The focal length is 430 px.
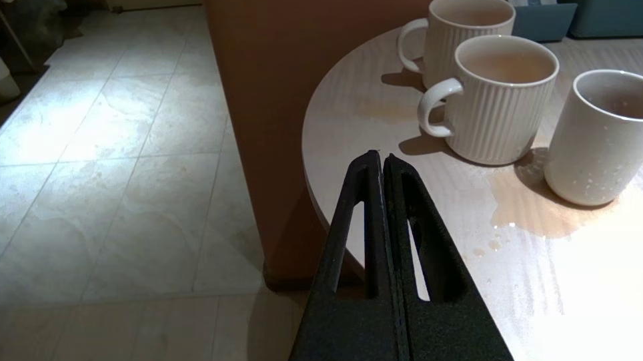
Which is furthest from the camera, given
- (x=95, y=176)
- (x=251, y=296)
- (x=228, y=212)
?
(x=95, y=176)

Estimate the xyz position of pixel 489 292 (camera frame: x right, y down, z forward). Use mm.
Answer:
(130, 86, 326)

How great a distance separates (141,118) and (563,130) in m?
1.753

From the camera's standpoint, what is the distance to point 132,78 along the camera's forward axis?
6.768 ft

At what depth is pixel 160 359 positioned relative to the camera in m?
1.104

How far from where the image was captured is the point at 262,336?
3.742 ft

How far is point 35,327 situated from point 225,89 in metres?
0.918

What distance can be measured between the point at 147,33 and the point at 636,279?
2.581 m

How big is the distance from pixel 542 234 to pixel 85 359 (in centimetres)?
117.1

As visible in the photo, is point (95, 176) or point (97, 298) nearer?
point (97, 298)

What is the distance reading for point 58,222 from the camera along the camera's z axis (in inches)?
56.52

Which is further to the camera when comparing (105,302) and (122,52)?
(122,52)

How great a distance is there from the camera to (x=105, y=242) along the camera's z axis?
136.8 centimetres

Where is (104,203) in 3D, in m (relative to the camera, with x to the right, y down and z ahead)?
(-0.727, 0.078, 1.479)

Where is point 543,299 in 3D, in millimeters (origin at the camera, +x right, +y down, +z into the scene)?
(168, 90, 317)

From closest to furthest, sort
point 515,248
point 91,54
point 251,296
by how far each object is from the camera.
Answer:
point 515,248 → point 251,296 → point 91,54

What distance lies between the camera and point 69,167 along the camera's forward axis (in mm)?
1614

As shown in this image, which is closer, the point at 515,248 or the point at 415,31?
the point at 515,248

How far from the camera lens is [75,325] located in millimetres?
1185

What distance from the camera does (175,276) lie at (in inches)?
50.13

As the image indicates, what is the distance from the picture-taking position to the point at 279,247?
3.719ft

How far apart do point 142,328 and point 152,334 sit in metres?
0.034

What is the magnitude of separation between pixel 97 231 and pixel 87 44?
1387 millimetres
